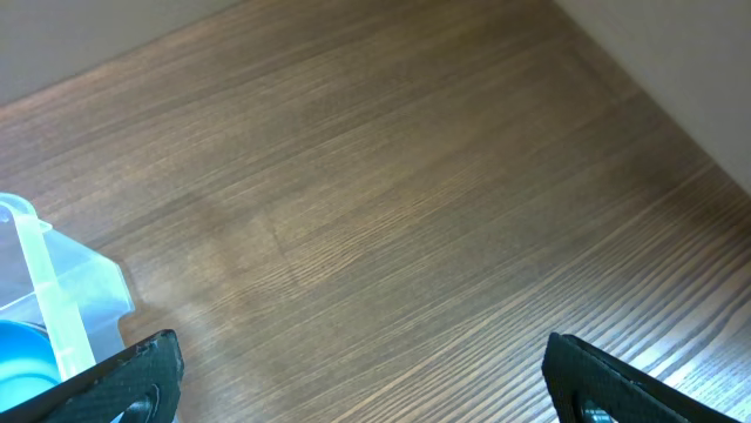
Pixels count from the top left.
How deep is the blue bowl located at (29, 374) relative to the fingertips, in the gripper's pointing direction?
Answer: 16.1 cm
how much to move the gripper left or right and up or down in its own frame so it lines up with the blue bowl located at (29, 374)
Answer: 29.2 cm to the left / 18.9 cm down
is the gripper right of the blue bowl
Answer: yes
